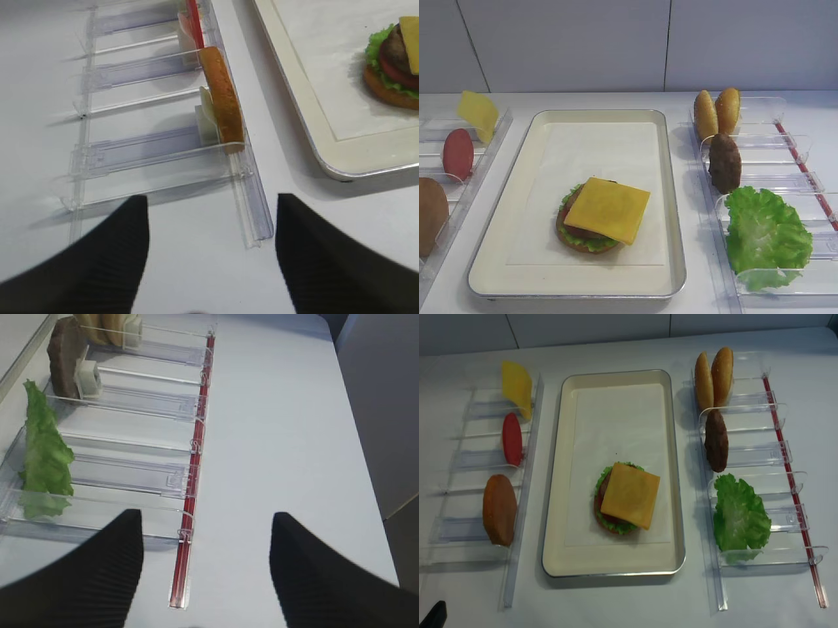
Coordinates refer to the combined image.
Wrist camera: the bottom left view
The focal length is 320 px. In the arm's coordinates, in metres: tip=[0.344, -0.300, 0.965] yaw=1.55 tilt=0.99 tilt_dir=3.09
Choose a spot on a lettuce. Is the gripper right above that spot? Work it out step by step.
Lettuce: pixel (45, 454)
Where the gripper would land: (197, 620)
Offset right in the picture: about -0.148 m
Offset up in the picture: about 0.131 m
Picture right, in the arm's axes = (cos(yaw), sin(yaw)) = (cos(1.55), sin(1.55)) = (0.021, 1.000)
Picture up, in the arm's axes = (-sin(yaw), cos(yaw)) = (-1.000, 0.021)
Move = offset right * picture right + offset up * picture up = -0.148 * (0.021, 1.000) + 0.131 * (-1.000, 0.021) = (-0.134, -0.145) m
Target = tip + move = (0.344, -0.300) + (-0.134, -0.145) = (0.210, -0.445) m
Length of the move = sqrt((-0.134)^2 + (-0.145)^2) = 0.197 m
Lined up (within 0.02 m)? 0.197 >= 0.02, so no
